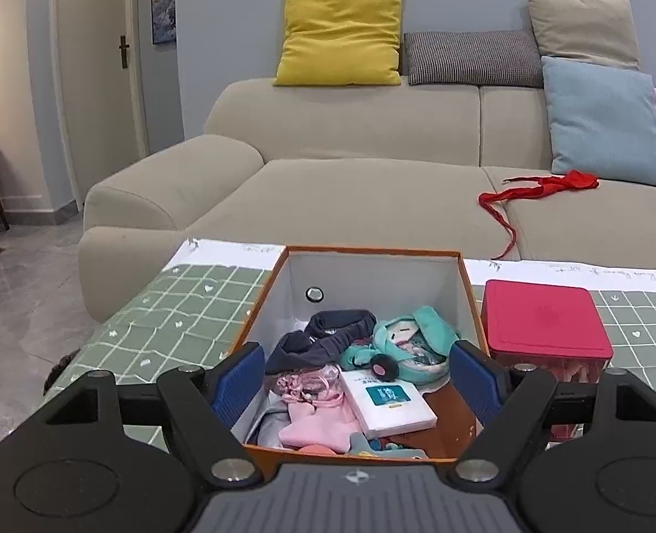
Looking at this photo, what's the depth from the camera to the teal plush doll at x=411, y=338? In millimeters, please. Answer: about 475 millimeters
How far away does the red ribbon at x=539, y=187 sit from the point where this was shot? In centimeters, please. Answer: about 91.2 centimeters
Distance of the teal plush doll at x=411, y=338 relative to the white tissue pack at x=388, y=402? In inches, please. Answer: about 4.2 inches
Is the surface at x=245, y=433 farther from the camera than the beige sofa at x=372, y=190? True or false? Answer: false
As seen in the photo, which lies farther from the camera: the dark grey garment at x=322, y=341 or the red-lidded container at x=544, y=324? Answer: the dark grey garment
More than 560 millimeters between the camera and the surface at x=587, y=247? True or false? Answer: true
